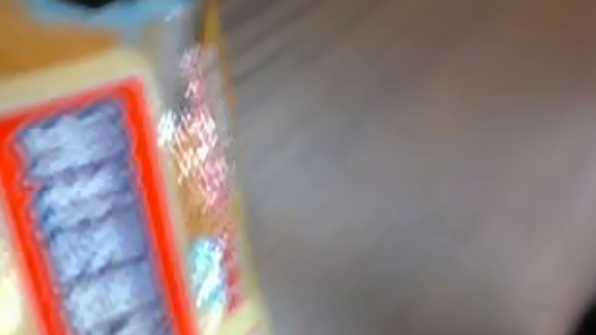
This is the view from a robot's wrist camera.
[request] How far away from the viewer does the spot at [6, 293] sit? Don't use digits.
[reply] Fourteen centimetres
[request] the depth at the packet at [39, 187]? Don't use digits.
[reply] Fourteen centimetres
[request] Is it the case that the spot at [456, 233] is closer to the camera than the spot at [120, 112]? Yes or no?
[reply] No
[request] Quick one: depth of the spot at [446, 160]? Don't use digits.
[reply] Thirty-four centimetres
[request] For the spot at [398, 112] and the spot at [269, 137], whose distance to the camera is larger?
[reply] The spot at [398, 112]
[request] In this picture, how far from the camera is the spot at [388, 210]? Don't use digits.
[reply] Thirty centimetres
